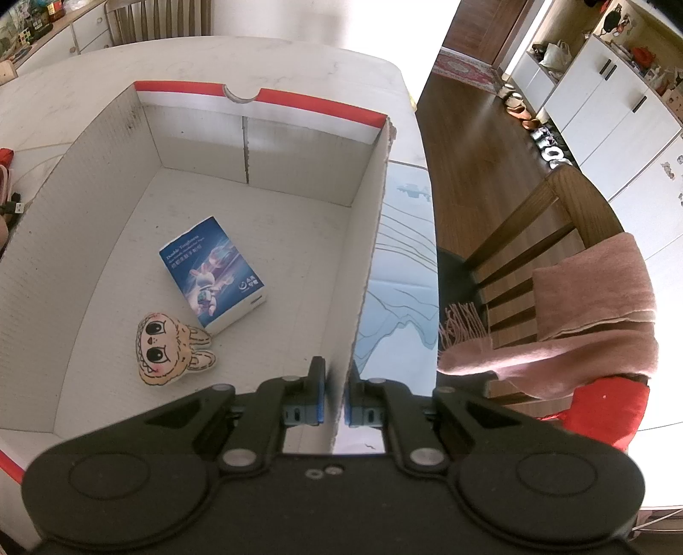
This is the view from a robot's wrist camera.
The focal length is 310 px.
Need depth of point x=353, y=147 from the camera. Measure in centimeters.
Answer:
25.7 cm.
Compute the depth of point x=302, y=24 in camera coordinates. Measure in centimeters.
Answer:
85.7 cm.
In terms of distance to the camera, which is greater: point x=118, y=336 or point x=302, y=215?
Answer:
Point x=302, y=215.
What is the distance between the camera and point x=553, y=532 in centimeters?
Answer:
3.1 cm.
